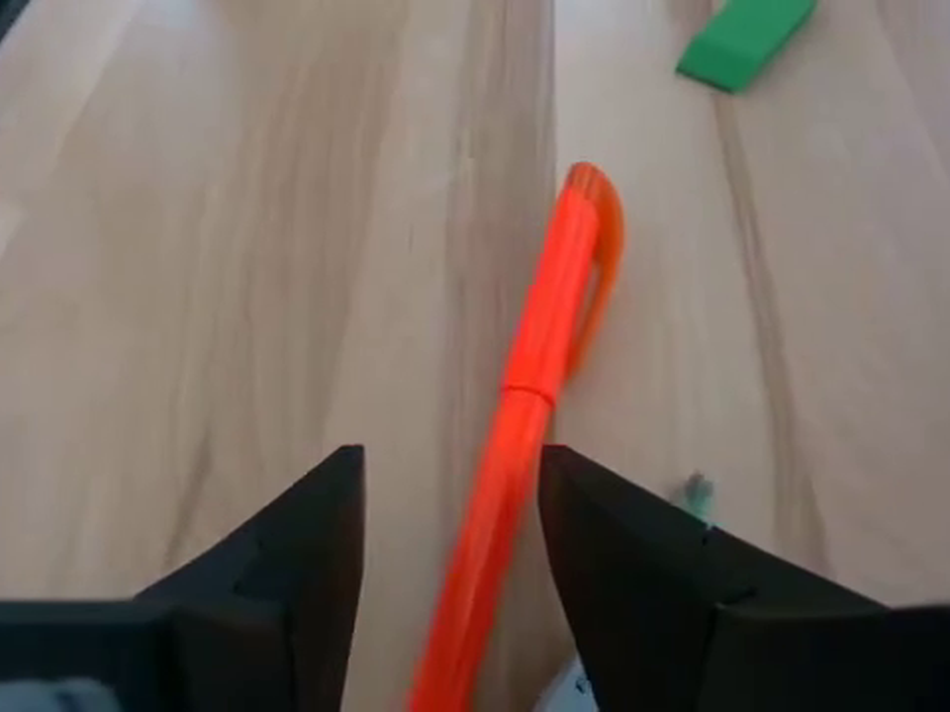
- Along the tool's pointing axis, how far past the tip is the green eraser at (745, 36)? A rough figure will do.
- approx. 0.11 metres
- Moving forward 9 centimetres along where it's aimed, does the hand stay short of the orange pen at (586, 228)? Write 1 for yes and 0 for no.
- 0
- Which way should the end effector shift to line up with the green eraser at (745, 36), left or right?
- right
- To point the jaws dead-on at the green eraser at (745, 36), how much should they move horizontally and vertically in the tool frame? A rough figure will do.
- 0.09 metres to the right, then 0.08 metres up
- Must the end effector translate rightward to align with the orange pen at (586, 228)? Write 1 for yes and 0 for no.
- 1
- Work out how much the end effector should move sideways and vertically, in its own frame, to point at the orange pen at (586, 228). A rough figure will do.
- 0.03 metres to the right, then 0.03 metres up
